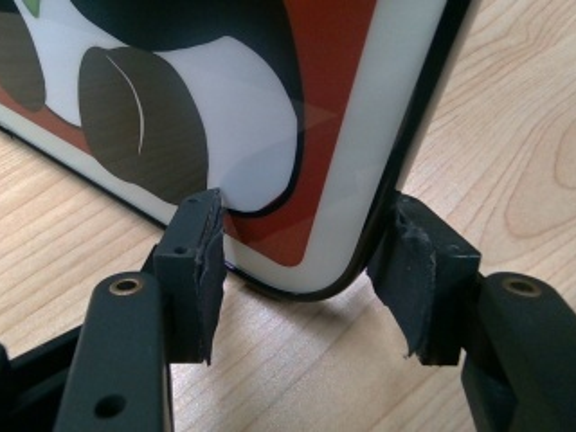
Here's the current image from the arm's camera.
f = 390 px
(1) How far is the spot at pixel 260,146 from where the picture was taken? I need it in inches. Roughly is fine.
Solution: The spot at pixel 260,146 sits about 3 in away.
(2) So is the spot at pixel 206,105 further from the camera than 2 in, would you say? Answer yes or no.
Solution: yes
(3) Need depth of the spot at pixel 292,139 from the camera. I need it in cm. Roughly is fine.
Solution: Looks like 8 cm.
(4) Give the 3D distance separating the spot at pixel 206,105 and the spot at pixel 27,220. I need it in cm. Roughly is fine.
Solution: About 9 cm, straight-line.
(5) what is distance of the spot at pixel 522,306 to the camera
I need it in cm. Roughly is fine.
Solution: The spot at pixel 522,306 sits about 6 cm away.
